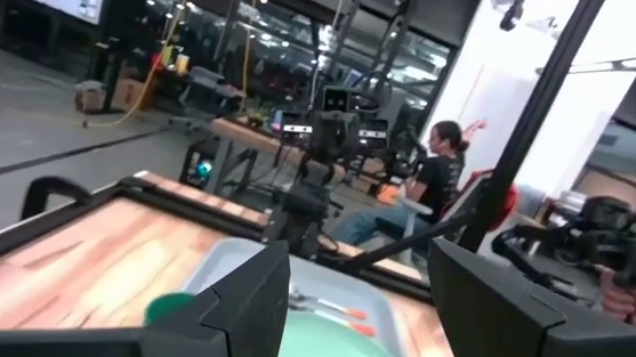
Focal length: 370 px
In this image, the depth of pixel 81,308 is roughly 0.4m.
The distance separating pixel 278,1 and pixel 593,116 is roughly 3.8m.
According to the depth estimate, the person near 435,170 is 2.4m from the camera.
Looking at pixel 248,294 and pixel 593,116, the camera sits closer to pixel 248,294.
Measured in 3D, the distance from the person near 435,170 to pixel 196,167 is 1.8m.
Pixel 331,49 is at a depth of 4.5m.
